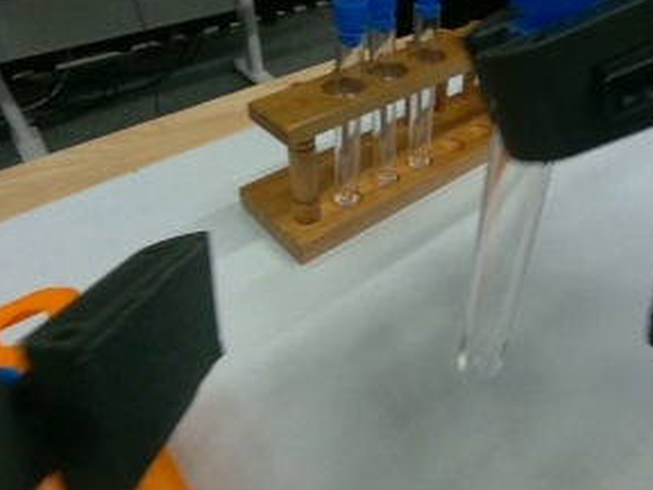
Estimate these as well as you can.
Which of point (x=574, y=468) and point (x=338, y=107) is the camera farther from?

point (x=338, y=107)

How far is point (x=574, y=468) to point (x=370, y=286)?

12.7 cm

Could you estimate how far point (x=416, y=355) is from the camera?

23.2 cm

